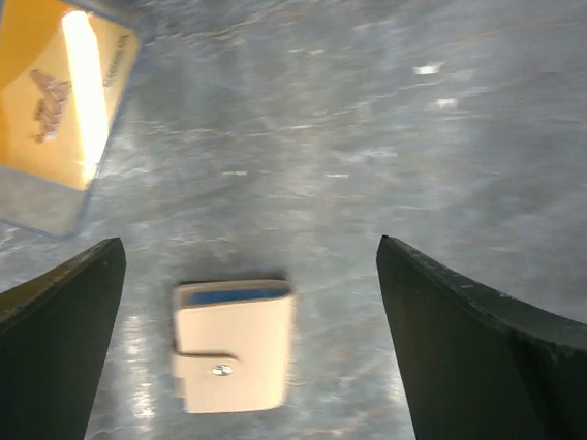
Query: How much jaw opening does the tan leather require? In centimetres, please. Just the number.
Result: 7.7
